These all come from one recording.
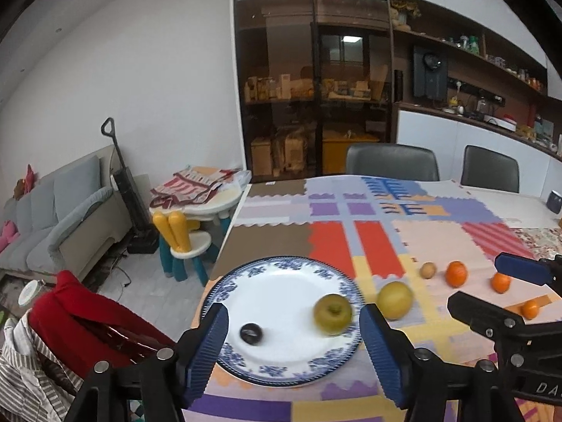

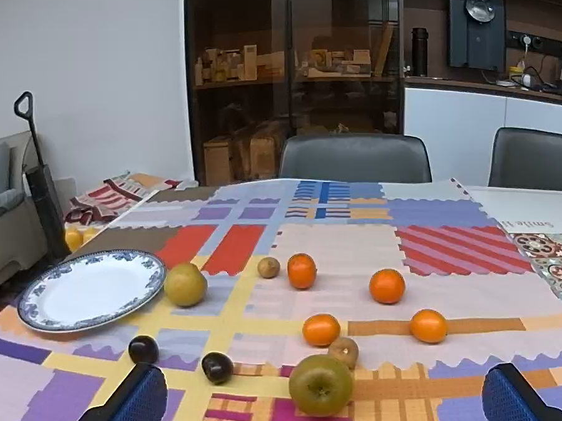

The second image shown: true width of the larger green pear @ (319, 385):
48mm.
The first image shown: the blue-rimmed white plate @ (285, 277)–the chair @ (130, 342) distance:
282mm.
